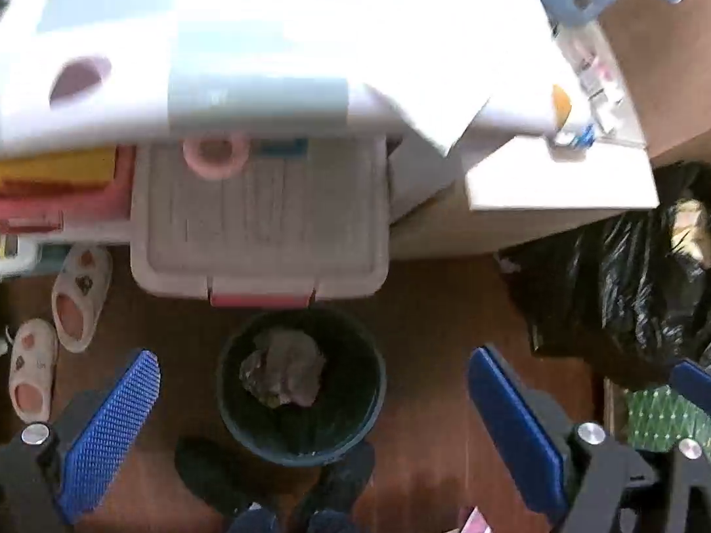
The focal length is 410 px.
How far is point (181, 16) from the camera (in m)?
0.21
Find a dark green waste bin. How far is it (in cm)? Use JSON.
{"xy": [302, 389], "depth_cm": 80.3}
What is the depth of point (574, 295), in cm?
68.3
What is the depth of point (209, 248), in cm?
37.8
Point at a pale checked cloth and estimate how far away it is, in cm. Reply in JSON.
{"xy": [249, 8], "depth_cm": 21.7}
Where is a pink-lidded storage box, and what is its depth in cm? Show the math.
Pixel: (262, 225)
Opposite edges: (130, 229), (389, 218)
Size in pixels = √((389 - 130)² + (229 - 218)²) = 259 px
Actual size ≈ 26.3 cm
Depth = focal length · actual size / size in pixels = 410 · 26.3 / 259 = 41.6 cm
